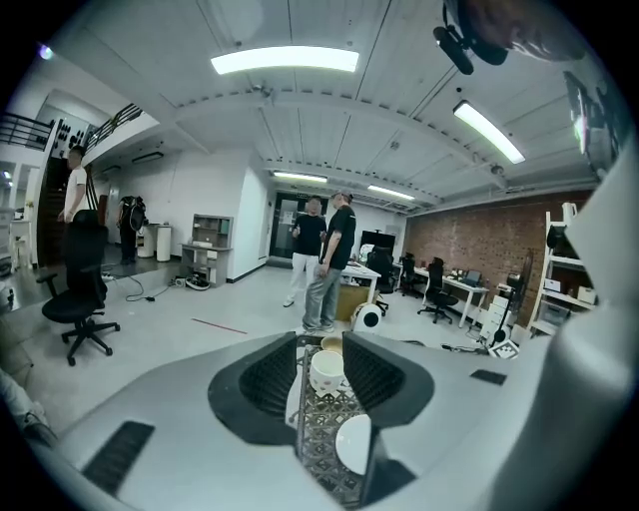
### Distance of the spot at pixel (381, 299) from the lens?
2.92 m

### Tell me the distance between the spot at pixel (381, 299) and the white cup seen at (327, 370).
2.90 m

### Let me know the depth of the white cup seen at (327, 370).
0.39 m

### What is the depth value of the spot at pixel (380, 245)?
4.83 m

### which of the spot at pixel (336, 126) and the spot at pixel (177, 239) does the camera see from farther away
the spot at pixel (177, 239)

### Let me know the depth of the spot at pixel (233, 287).
2.55 m

### Which one is deeper in the image, the spot at pixel (287, 311) or the spot at pixel (194, 339)?
the spot at pixel (287, 311)

